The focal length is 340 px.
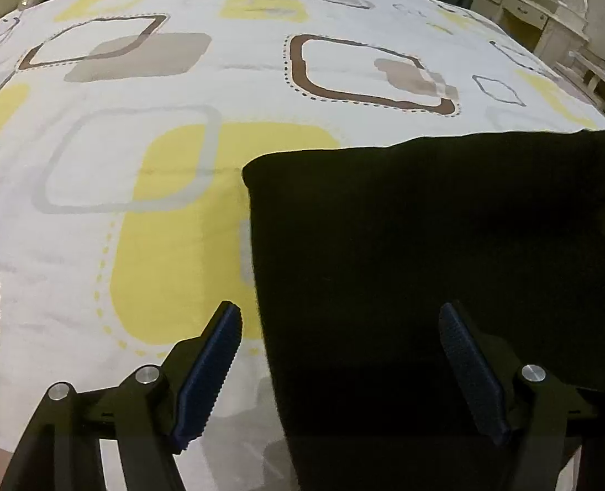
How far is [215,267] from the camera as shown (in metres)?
0.210

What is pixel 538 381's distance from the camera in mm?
63

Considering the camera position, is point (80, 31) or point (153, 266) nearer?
point (153, 266)

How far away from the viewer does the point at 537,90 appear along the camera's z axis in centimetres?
61.8

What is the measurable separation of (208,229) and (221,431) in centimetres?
13.1

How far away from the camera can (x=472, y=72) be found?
1.848 ft

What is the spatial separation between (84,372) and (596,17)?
9.973 ft

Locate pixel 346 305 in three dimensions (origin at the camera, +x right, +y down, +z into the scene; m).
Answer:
(0.023, 0.032, 0.179)

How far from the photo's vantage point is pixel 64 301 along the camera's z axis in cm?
17.2

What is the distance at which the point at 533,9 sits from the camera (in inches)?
62.07

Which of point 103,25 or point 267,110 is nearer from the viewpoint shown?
point 267,110

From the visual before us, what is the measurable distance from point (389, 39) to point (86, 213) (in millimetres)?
628

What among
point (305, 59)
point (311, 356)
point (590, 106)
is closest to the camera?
point (311, 356)

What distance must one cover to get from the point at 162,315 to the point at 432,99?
1.415ft

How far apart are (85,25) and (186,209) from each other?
1.852 feet

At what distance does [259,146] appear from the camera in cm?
28.9

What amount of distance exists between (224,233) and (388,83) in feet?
1.105

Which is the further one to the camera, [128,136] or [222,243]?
[128,136]

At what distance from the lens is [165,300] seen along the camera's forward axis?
18.9 cm

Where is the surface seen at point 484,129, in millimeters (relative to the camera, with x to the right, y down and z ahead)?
(247, -157, 395)

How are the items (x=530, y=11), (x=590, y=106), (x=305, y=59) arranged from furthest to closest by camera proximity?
(x=530, y=11) → (x=590, y=106) → (x=305, y=59)

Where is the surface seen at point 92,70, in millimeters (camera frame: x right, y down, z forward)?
(-288, -220, 341)

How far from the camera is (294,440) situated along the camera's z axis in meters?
0.142
